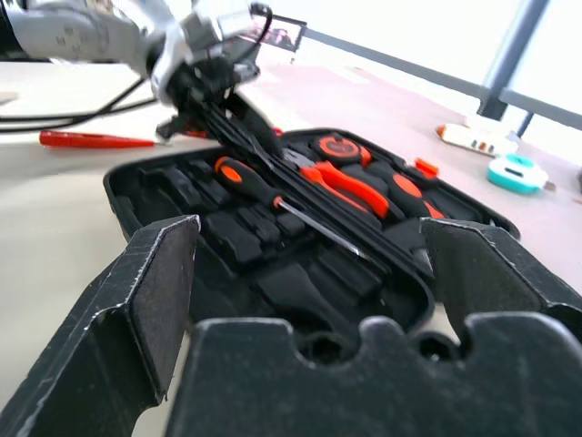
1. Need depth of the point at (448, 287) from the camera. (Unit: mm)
Estimated at 86 millimetres.
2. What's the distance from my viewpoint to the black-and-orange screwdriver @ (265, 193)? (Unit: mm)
Maybe 303 millimetres.
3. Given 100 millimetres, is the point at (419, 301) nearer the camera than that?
no
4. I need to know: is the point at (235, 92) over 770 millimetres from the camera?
no
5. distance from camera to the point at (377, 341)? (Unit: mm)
49 millimetres.
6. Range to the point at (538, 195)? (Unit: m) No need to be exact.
0.48 metres or so.
